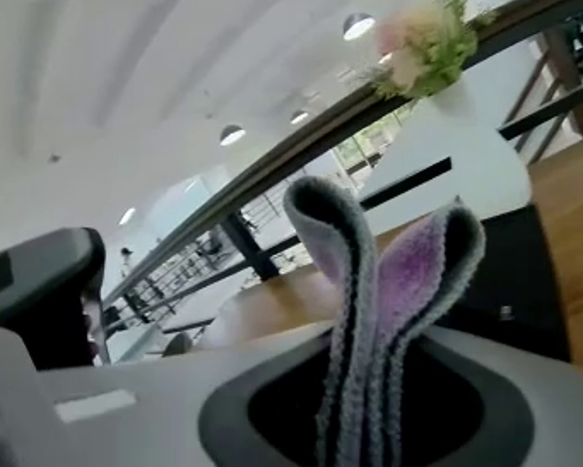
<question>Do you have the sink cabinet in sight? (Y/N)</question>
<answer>N</answer>
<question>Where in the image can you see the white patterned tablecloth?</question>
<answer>no white patterned tablecloth visible</answer>
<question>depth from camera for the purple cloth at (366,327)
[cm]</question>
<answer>8.2</answer>
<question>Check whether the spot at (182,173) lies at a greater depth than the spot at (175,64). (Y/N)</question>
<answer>Y</answer>
